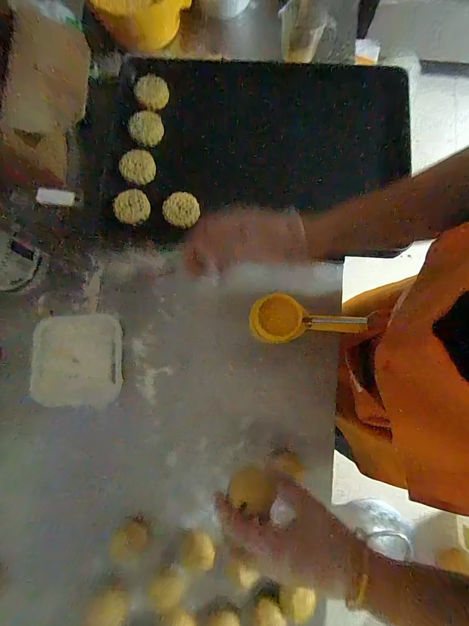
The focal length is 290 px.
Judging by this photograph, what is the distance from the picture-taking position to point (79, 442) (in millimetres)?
533

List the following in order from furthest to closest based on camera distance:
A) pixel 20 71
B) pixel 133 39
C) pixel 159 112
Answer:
1. pixel 133 39
2. pixel 159 112
3. pixel 20 71

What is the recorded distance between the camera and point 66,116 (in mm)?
532

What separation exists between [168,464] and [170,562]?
151mm

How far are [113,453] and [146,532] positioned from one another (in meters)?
0.14

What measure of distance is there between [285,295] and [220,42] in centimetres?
67.3

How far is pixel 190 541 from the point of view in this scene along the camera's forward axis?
0.51 meters

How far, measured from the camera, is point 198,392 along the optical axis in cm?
59.1

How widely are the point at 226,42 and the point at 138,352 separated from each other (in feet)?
2.55

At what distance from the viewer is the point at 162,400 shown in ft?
1.89

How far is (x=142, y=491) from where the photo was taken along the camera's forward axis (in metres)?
0.53

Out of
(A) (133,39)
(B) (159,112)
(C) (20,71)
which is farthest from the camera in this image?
(A) (133,39)

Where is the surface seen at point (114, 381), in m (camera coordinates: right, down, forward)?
(-0.233, 0.132, 0.567)

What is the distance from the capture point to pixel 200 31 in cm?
68.4

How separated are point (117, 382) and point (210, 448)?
0.719 ft

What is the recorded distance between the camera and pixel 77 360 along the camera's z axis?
553 mm

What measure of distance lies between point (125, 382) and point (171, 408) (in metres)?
0.10

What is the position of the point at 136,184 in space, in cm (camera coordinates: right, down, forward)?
(-19.8, -25.8, 58.8)

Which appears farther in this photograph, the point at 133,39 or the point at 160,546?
the point at 133,39

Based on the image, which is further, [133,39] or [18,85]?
[133,39]

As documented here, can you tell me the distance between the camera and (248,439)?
0.56 metres

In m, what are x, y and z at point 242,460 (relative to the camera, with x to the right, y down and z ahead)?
(0.014, 0.273, 0.544)

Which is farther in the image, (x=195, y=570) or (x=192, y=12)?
(x=192, y=12)
